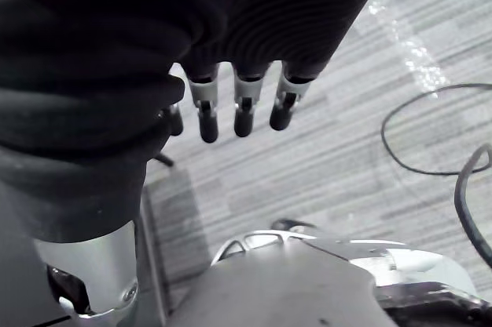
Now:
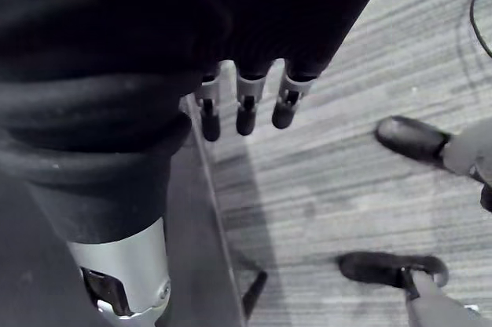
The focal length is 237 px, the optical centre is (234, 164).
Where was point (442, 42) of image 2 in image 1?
[364, 177]
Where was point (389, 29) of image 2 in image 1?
[321, 166]
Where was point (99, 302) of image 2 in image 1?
on the gripper
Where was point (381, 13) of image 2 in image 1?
[313, 153]
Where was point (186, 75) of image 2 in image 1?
on the gripper
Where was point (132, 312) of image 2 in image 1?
on the gripper
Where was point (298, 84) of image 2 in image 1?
on the gripper
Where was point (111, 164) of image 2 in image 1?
on the gripper
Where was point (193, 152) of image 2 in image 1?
[147, 300]
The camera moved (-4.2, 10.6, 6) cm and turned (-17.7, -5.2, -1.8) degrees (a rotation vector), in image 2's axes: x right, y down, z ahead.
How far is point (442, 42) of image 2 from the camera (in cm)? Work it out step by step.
Same point in image 1: (364, 177)
Lens distortion: small
Without the rotation = (364, 177) rotated by (17.7, 5.2, 1.8) degrees = (399, 106)
Parallax in y = 106 - 42 = 64 px
Pixels from centre = 106 - 164 = -58 px
Depth = (focal length * move down - pixels from centre * move ahead) / parallax = (237 * 10.6 - (-58) * 6) / 64 = (2512.2 - (-348)) / 64 = 2860.2 / 64 = 44.7 cm
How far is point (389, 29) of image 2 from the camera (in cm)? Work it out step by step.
Same point in image 1: (321, 166)
Lens distortion: small
Without the rotation = (321, 166) rotated by (17.7, 5.2, 1.8) degrees = (352, 92)
Parallax in y = 92 - 29 = 63 px
Pixels from centre = 92 - 164 = -72 px
Depth = (focal length * move down - pixels from centre * move ahead) / parallax = (237 * 10.6 - (-72) * 6) / 63 = (2512.2 - (-432)) / 63 = 2944.2 / 63 = 46.7 cm
